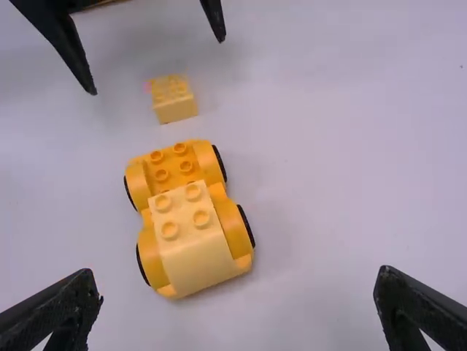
With two side-by-side cameras at this spot, which would have the smaller pixel offset between views: the light yellow block seen at (197, 259) or the pale yellow studded block seen at (174, 104)?
Answer:
the pale yellow studded block
To extend this photo's scene beyond the gripper, continuing away from the pale yellow studded block seen at (174, 104), should I add canvas on the left or right edge?
Answer:
right
Towing the pale yellow studded block seen at (174, 104) and the light yellow block seen at (197, 259) away from the lens together, is the light yellow block seen at (197, 259) the trailing one?
Answer:
yes
